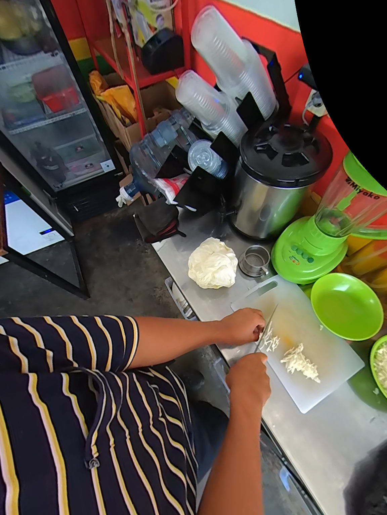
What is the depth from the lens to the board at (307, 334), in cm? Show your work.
Edges: (255, 285), (336, 390)
Physical size across the line of sight: about 35.9 cm
Size in pixels = sqrt((336 - 255)^2 + (390 - 285)^2) = 133 px
Focal length: about 210 px
Depth = focal length * physical size / size in pixels = 210 * 35.9 / 133 = 56.7 cm
